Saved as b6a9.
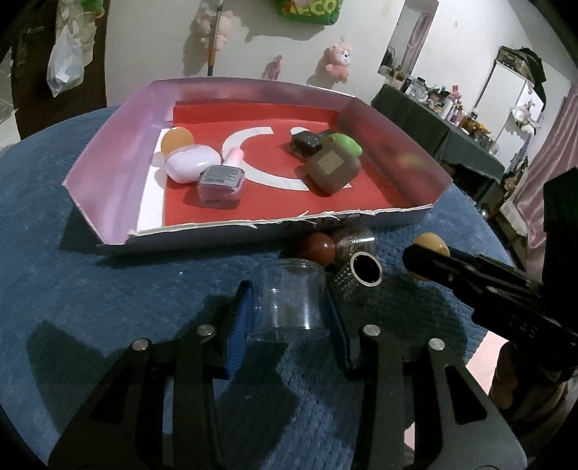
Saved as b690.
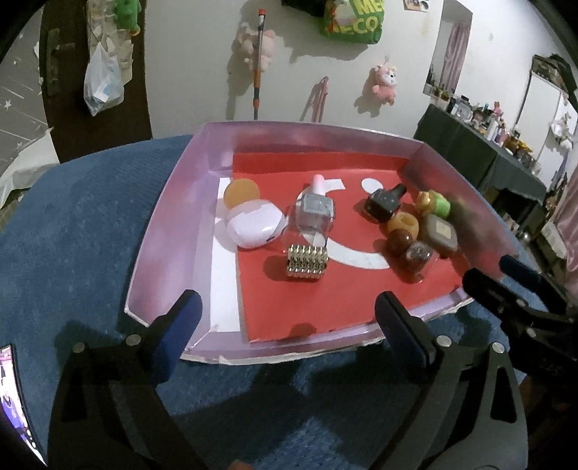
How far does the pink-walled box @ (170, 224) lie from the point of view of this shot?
I'd say 140 mm.
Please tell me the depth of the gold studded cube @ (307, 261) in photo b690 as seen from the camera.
164 mm, roughly.
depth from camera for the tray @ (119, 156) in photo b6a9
148 mm or so.
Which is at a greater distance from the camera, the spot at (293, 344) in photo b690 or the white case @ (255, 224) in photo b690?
The farther one is the white case @ (255, 224) in photo b690.
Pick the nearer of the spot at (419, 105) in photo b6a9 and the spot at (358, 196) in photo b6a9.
The nearer one is the spot at (358, 196) in photo b6a9.
